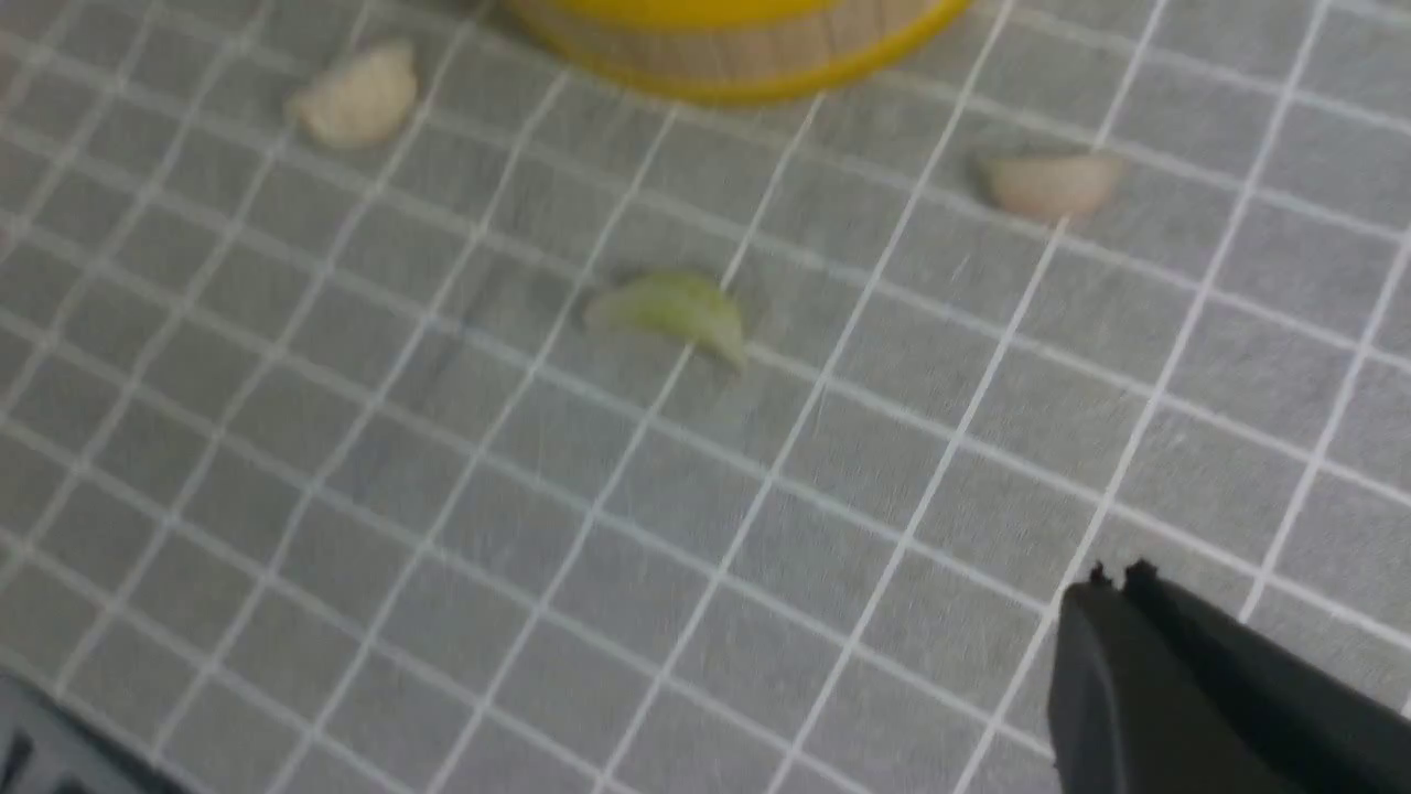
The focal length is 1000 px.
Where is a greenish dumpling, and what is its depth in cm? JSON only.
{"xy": [671, 315], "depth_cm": 33.8}
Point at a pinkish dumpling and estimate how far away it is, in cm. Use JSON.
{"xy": [1048, 179], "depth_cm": 33.3}
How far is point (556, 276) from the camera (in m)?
0.367
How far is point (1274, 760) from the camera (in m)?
0.080
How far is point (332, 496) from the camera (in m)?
0.363
